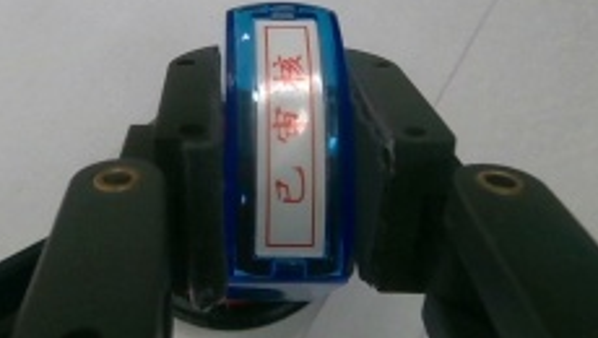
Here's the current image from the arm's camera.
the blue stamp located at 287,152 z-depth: 10 centimeters.
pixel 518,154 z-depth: 19 centimeters.
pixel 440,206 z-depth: 9 centimeters.
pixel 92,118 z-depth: 17 centimeters.
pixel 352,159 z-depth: 10 centimeters.
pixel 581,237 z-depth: 7 centimeters.
